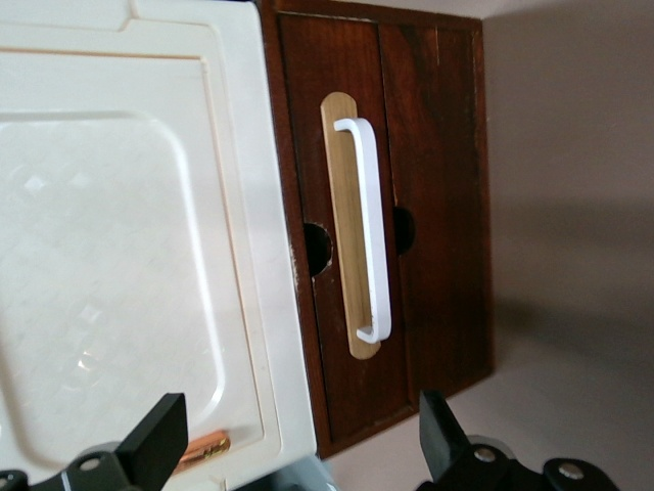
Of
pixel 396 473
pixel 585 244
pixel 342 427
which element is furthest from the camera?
pixel 396 473

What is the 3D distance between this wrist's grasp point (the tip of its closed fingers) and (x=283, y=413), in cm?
16.1

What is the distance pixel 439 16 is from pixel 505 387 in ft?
1.16

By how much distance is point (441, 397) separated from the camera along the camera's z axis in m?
0.14

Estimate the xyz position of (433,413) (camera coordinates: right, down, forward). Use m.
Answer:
(0.034, 0.053, 0.128)

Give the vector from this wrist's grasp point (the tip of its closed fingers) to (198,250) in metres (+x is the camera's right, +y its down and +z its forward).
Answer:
(-0.073, -0.053, 0.094)

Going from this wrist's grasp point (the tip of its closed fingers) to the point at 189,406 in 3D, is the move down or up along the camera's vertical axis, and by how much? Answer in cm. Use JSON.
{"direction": "down", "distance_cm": 5.4}

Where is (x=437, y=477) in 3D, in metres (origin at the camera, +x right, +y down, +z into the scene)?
(0.033, 0.069, 0.121)

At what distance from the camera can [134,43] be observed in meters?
0.23

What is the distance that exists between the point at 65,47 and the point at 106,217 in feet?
0.30

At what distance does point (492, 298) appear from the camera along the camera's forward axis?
396mm

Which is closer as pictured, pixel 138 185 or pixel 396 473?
pixel 138 185

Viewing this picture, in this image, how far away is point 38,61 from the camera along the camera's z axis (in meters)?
0.21

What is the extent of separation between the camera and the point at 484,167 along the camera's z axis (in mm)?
367

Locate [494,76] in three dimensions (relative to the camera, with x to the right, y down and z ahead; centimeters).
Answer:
(14.3, -15.3, 34.4)

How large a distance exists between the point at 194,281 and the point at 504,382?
325mm

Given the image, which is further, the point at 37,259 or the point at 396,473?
the point at 396,473

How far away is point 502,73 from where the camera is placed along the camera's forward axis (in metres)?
0.34

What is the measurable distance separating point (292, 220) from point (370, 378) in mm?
157

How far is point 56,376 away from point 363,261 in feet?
0.70

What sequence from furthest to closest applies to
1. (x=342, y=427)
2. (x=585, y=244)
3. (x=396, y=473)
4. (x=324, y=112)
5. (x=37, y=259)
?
(x=396, y=473) > (x=342, y=427) > (x=585, y=244) > (x=324, y=112) > (x=37, y=259)

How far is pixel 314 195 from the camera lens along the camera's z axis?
29.0 centimetres

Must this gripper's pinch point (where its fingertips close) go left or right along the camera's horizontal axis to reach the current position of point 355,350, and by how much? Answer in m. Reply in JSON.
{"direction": "right", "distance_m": 0.033}

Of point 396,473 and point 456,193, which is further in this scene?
point 396,473

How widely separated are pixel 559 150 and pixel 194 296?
0.960 feet

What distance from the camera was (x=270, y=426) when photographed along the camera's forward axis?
301 millimetres

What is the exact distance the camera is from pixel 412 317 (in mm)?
352
